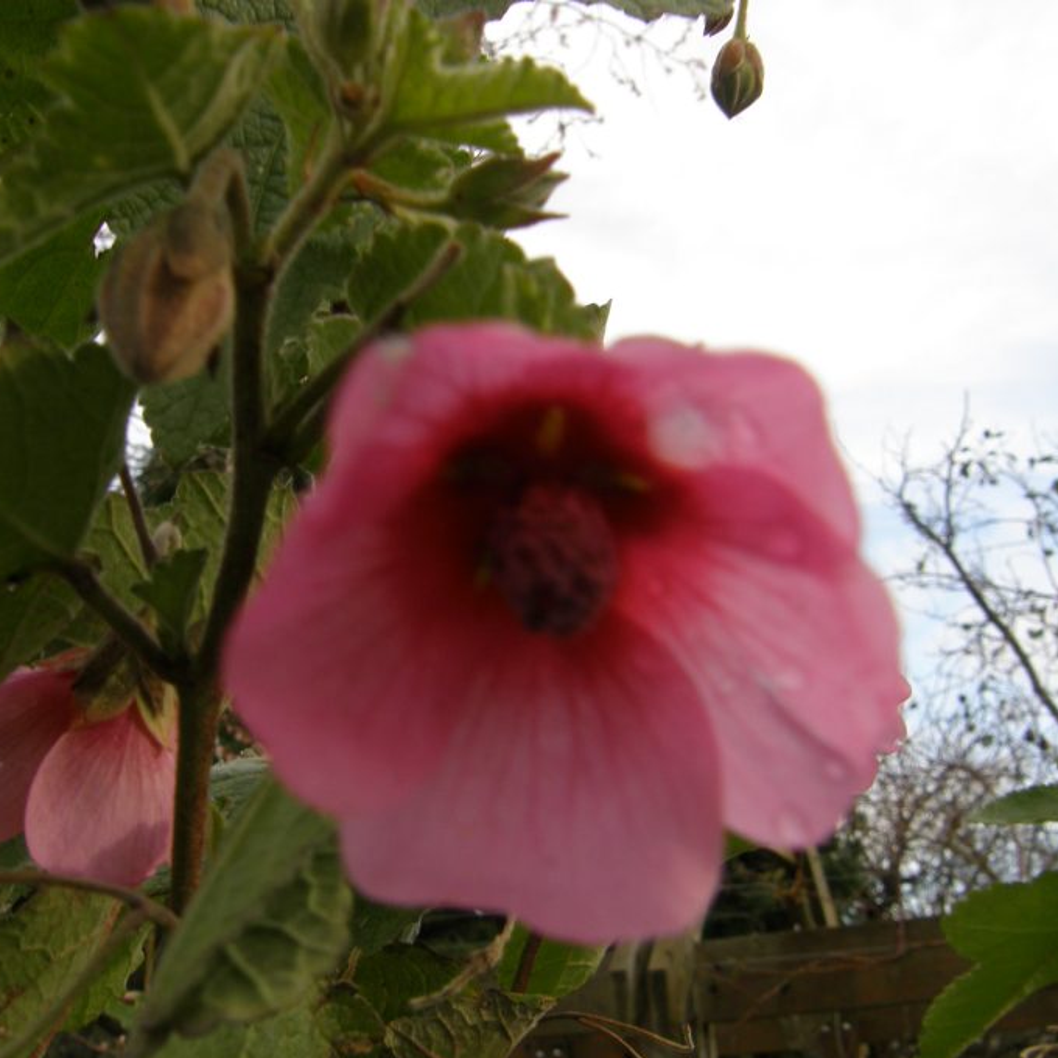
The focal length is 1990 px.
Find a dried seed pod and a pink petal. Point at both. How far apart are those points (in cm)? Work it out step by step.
Dried seed pod: at (171, 290), depth ≈ 18.5 cm
Pink petal: at (554, 792), depth ≈ 18.5 cm
Gap across the image ≈ 5.9 cm
Depth gap = 18.5 - 18.5 = 0.0 cm
Distance = sqrt(gap across the image^2 + depth gap^2) = sqrt(5.9^2 + 0.0^2) = 5.9 cm
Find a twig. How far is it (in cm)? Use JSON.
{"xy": [30, 879], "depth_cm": 21.1}
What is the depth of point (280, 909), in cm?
17.0
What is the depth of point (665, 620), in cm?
20.6
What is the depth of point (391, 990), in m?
0.276
